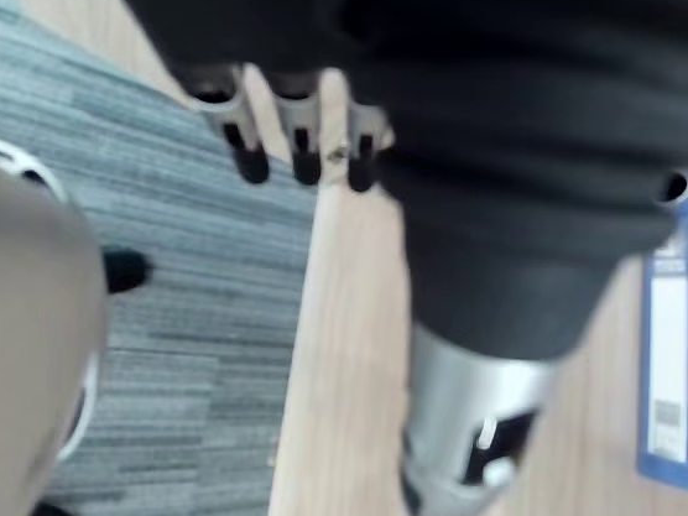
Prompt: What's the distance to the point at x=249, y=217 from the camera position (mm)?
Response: 613 millimeters

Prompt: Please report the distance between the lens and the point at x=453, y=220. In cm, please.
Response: 7 centimeters

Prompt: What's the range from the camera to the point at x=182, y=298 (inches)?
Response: 22 inches

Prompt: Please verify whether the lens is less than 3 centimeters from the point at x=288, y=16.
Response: no

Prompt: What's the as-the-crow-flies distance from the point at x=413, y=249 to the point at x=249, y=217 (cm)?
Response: 57 centimeters

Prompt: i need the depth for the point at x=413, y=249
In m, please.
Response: 0.08 meters

